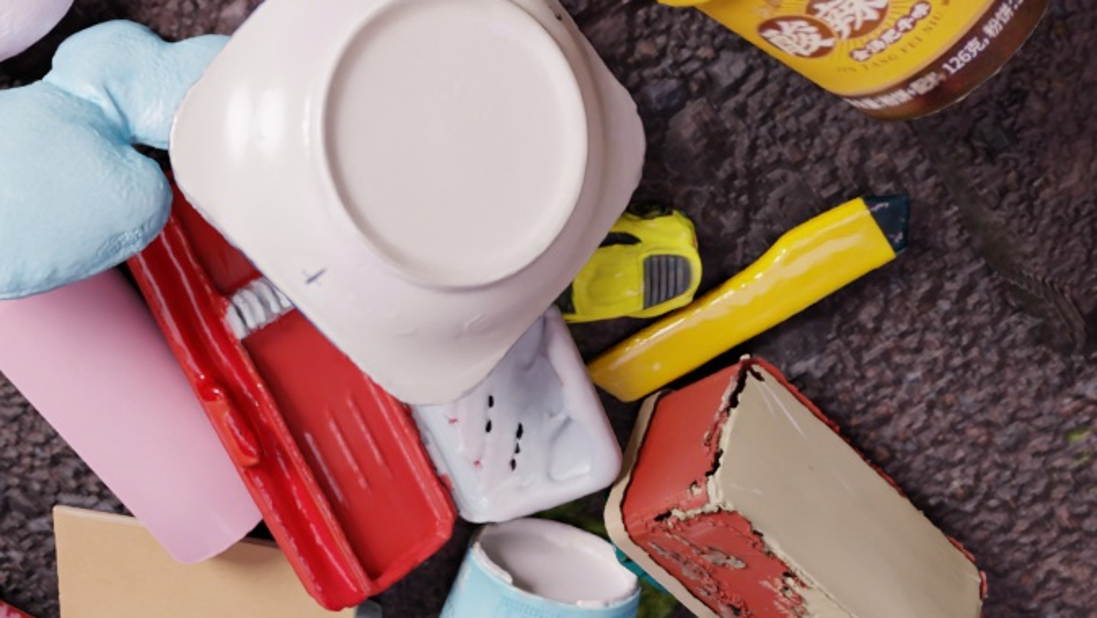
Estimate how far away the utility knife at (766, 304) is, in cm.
63.8
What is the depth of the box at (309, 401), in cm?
62.0
